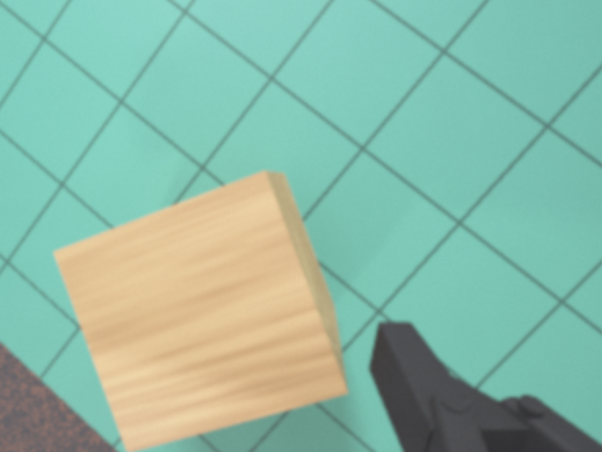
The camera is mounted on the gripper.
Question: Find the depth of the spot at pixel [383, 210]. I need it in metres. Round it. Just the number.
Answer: 0.19

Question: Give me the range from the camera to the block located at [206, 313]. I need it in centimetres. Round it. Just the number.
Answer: 12

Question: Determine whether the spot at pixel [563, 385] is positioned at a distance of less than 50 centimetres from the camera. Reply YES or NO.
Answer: YES.

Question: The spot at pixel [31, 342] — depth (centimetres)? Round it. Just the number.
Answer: 20

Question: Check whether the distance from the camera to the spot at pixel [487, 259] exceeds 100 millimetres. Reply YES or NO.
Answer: YES.

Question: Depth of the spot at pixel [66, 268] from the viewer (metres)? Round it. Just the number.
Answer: 0.12

